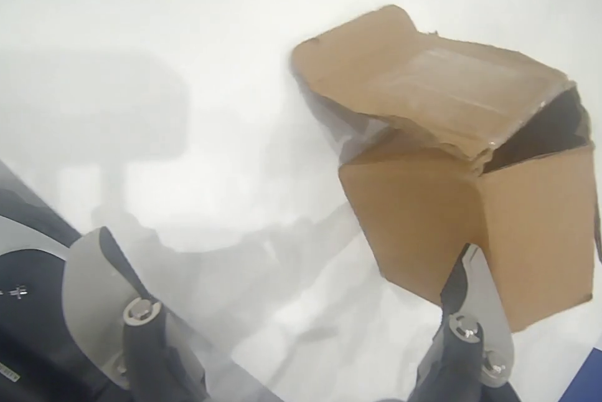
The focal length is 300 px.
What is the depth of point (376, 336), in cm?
20.8
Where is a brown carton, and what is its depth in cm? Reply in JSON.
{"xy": [484, 156], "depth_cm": 9.8}
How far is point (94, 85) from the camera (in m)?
0.109
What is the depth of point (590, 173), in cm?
11.7
